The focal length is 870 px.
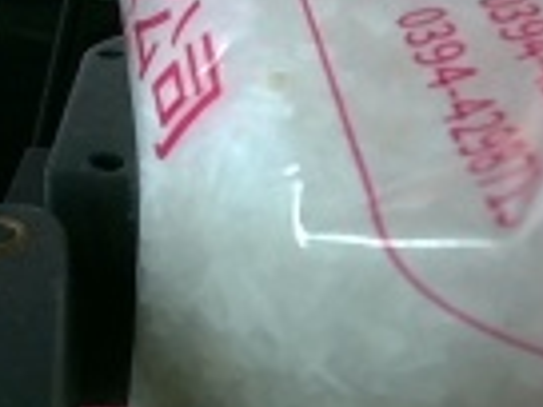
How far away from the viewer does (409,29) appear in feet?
0.256

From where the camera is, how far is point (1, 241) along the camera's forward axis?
2.94 inches

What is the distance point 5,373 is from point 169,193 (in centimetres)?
2.6

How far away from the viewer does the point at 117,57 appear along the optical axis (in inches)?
4.49

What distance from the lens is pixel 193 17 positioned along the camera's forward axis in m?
0.088

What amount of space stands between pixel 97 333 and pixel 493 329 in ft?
0.130

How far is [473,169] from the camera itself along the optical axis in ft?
0.225

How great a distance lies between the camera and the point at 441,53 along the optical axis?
2.97 inches

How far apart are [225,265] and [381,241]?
15 millimetres

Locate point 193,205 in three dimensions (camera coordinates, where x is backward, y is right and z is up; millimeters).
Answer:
(-80, -7, 0)

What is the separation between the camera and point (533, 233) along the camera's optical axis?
6.4 centimetres

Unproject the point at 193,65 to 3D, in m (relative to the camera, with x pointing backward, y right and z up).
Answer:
(-0.085, -0.008, 0.014)

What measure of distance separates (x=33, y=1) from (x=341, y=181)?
153.4 centimetres

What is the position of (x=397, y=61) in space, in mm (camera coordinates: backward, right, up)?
(-76, 11, 13)

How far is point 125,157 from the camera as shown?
3.58 inches

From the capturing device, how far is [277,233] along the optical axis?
0.074m
